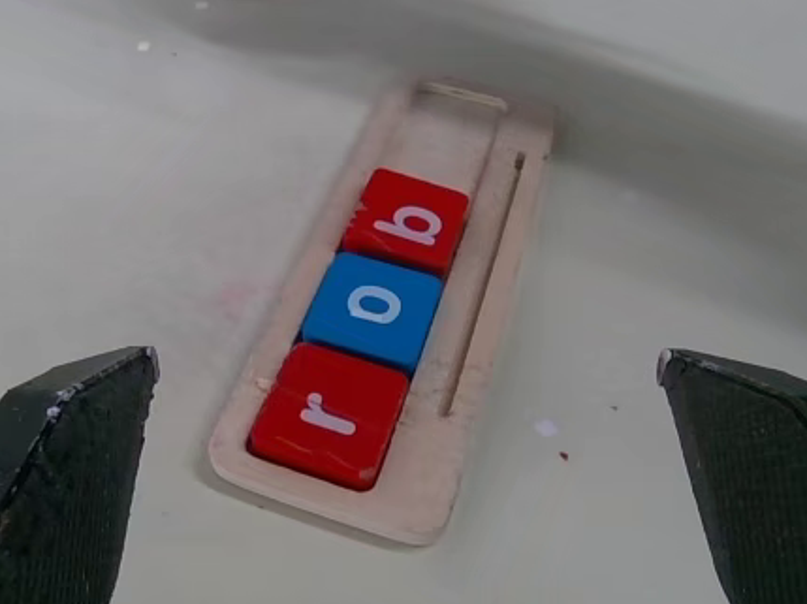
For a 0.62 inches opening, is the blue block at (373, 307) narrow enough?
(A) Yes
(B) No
B
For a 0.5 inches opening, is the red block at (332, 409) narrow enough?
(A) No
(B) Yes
A
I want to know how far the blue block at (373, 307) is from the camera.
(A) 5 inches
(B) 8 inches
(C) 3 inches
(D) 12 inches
B
